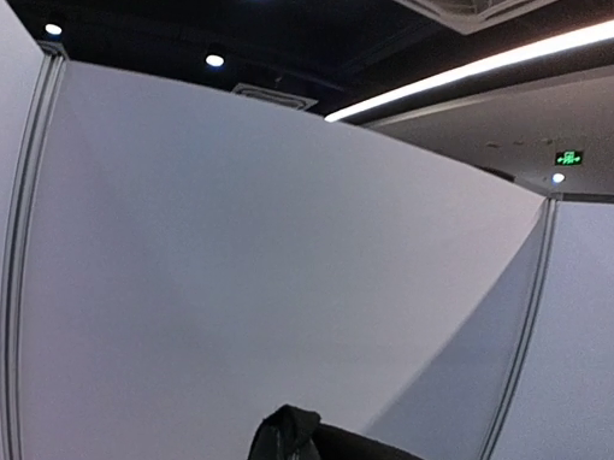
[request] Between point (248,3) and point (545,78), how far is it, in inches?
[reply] They're about 84.4in apart.
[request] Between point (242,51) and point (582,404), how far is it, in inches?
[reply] They're about 134.0in apart.
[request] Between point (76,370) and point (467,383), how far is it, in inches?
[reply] They're about 35.2in apart.
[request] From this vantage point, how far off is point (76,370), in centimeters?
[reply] 61.0cm, roughly.
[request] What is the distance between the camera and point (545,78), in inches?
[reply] 81.3in from the camera.
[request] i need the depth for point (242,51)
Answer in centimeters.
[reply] The depth is 328.2cm.
